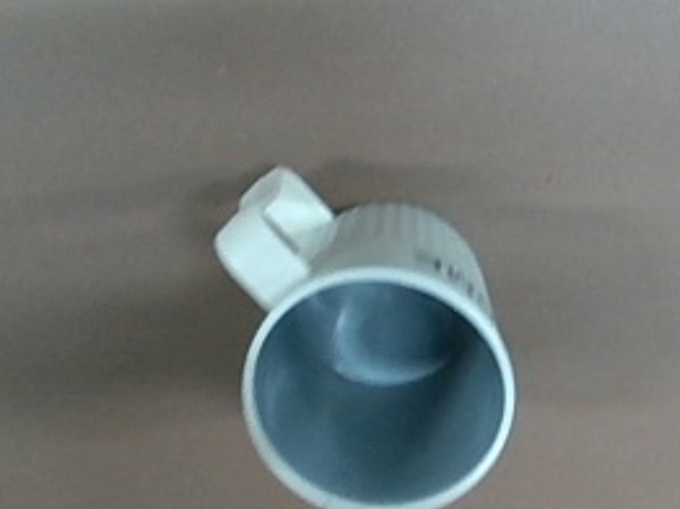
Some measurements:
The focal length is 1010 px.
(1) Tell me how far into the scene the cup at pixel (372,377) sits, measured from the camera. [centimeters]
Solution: ~41 cm.
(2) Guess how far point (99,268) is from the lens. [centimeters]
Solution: ~40 cm.
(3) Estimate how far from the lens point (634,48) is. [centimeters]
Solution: ~36 cm.
